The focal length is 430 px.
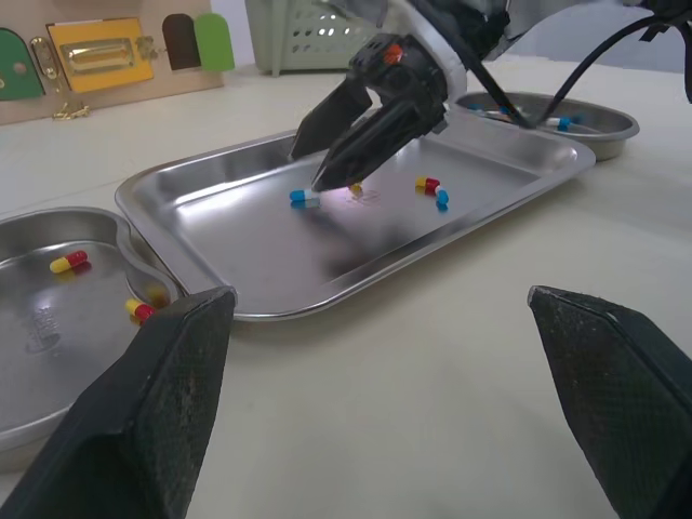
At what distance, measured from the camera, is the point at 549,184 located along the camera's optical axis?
0.256 m

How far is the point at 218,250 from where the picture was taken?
25.1 centimetres

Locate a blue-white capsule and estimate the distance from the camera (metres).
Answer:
(440, 197), 0.289 metres

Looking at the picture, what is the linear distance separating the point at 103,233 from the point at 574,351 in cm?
25.8

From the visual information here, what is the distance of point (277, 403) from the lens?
15.8cm

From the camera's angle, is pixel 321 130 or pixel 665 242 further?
pixel 321 130

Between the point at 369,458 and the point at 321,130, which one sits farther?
the point at 321,130

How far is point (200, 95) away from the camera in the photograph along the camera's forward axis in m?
0.594

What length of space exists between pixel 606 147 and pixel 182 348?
1.212 ft

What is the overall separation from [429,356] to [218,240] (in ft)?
0.493

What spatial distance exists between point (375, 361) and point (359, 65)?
172 mm

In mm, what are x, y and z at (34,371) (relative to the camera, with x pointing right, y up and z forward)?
(-134, -48, 179)

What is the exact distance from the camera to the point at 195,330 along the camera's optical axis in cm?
7.7

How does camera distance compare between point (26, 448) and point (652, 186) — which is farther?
point (652, 186)

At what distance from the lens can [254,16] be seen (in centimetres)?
64.7

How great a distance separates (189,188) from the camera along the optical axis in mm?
311

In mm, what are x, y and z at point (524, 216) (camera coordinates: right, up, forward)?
(110, 26, 264)

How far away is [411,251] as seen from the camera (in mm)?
197
